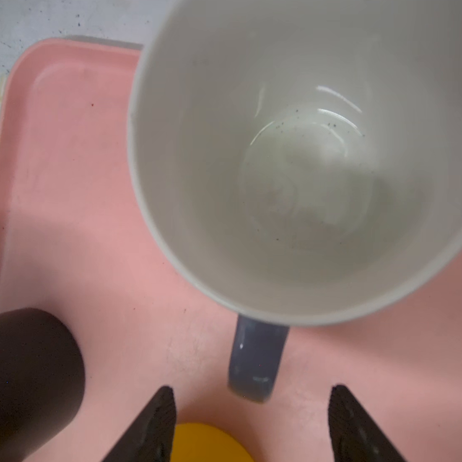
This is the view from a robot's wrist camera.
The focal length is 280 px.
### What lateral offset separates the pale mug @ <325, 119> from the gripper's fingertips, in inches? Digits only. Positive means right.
1.3

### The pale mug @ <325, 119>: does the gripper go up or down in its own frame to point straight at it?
up

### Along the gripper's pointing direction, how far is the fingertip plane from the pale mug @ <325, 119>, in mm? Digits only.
83

